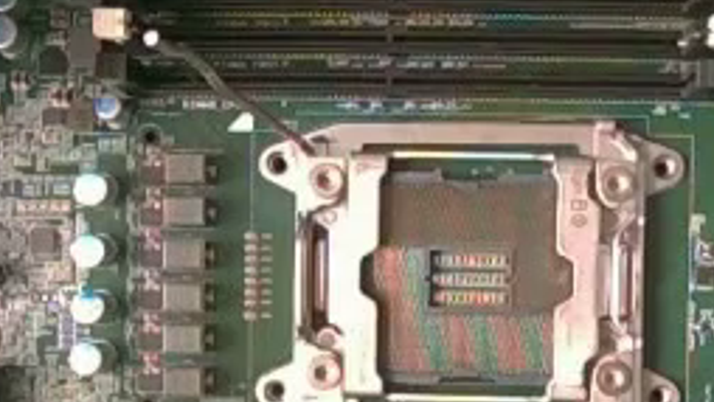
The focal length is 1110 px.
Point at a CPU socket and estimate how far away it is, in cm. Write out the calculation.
Position in the image: (468, 293)
Endpoints: (297, 276), (646, 280)
Span in pixels = √((646 - 297)² + (280 - 276)²) = 349 px
Physical span ≈ 8.4 cm
Distance = focal length · physical span / span in pixels = 1110 · 8.4 / 349 = 26.7 cm
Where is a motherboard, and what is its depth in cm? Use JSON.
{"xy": [386, 330], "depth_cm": 27.1}
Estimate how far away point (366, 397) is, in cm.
27.3
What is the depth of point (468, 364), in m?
0.271
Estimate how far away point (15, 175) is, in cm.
27.7
